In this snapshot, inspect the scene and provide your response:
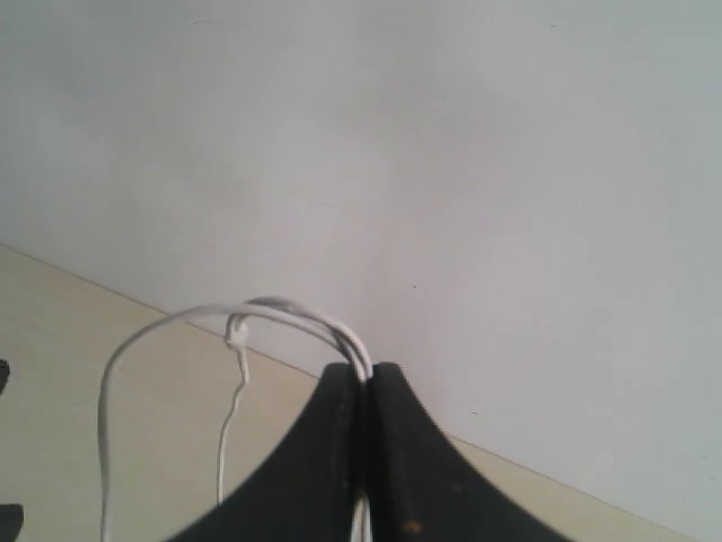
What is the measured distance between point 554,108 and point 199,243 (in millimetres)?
409

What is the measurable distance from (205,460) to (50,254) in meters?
0.402

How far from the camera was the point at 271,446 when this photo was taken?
1.895 feet

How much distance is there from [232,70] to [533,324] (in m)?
0.364

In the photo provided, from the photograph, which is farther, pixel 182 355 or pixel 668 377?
pixel 182 355

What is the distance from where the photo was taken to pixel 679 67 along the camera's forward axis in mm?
380

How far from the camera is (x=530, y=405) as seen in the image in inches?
22.03

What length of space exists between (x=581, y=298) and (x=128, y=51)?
491mm

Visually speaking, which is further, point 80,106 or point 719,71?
point 80,106

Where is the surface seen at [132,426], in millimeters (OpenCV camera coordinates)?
(-232, 181, 575)

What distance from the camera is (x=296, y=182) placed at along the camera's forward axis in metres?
0.548

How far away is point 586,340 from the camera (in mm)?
500

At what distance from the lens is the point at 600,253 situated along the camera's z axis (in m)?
0.459

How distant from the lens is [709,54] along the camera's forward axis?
14.56 inches

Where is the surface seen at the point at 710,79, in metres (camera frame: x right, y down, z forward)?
(0.235, -0.114, 0.376)

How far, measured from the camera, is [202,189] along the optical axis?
601 mm

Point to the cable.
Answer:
(237,335)

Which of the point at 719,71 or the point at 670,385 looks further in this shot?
the point at 670,385
